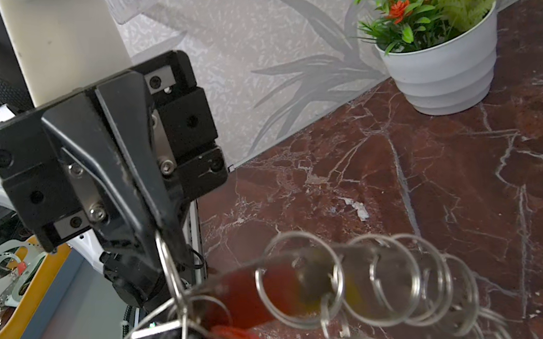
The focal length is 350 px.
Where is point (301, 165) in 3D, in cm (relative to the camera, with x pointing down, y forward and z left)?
(-0.7, 62.2, -4.3)

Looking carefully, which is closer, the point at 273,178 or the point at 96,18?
the point at 96,18

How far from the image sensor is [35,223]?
0.467 ft

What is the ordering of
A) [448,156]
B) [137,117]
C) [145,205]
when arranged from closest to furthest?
[145,205] < [137,117] < [448,156]

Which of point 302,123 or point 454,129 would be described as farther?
point 302,123

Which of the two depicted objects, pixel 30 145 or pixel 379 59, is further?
pixel 379 59

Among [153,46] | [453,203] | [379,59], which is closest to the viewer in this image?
[453,203]

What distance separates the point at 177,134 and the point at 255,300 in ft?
0.312

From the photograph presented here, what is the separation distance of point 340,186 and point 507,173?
0.585ft

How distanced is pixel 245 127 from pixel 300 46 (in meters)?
0.186

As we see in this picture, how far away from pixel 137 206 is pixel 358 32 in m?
0.699

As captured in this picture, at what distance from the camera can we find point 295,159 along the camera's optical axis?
0.639m

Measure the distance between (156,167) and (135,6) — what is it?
0.491 m

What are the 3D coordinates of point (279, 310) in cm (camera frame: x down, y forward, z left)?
(3.7, 10.3, -0.1)

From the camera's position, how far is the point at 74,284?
662 mm

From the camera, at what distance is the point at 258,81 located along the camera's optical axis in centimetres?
71.5

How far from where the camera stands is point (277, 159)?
26.12 inches

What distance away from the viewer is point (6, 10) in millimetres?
110

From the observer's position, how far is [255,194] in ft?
2.039

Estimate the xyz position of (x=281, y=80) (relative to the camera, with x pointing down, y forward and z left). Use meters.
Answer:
(-0.167, 0.726, -0.013)

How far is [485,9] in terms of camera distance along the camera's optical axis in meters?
0.493

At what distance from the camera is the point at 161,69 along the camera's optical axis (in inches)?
6.51
